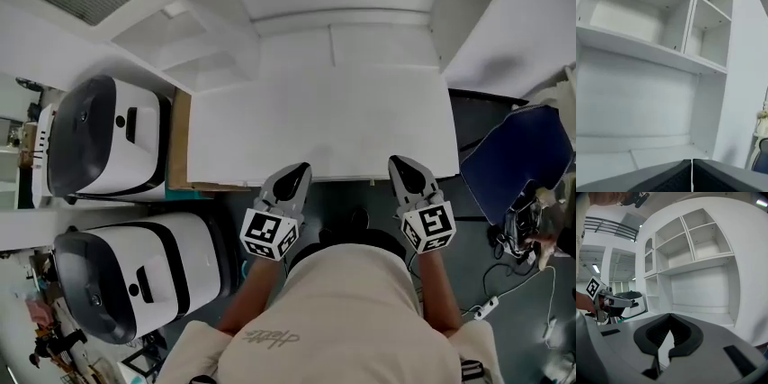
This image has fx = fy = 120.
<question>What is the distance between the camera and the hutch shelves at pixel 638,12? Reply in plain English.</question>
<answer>The picture puts the hutch shelves at pixel 638,12 at a depth of 0.616 m.</answer>
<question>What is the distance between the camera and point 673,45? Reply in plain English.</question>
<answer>The picture puts point 673,45 at a depth of 0.557 m.</answer>
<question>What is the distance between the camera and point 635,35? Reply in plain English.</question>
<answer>The picture puts point 635,35 at a depth of 0.631 m.</answer>
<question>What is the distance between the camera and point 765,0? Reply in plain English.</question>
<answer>The picture puts point 765,0 at a depth of 3.190 m.</answer>
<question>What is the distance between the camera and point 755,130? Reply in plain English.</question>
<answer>The picture puts point 755,130 at a depth of 1.398 m.</answer>
